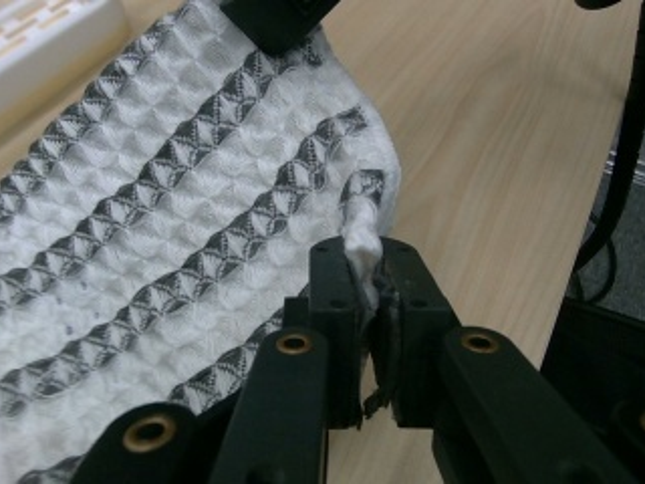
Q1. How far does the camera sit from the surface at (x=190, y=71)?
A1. Its depth is about 0.142 metres.

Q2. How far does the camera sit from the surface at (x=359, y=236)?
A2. Its depth is about 0.098 metres.

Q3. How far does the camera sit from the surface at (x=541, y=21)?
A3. Its depth is about 0.279 metres.

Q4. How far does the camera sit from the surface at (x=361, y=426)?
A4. Its depth is about 0.139 metres.

